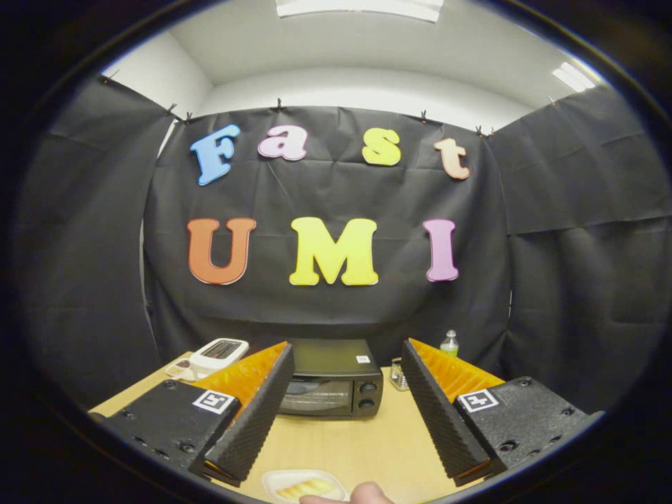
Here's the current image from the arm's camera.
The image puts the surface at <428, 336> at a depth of 861 mm.
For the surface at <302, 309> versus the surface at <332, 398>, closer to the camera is the surface at <332, 398>.
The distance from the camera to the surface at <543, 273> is 690 mm.
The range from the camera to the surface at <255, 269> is 853 mm.
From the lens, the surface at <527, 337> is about 707 mm away.
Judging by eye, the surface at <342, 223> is 915 mm from the camera.
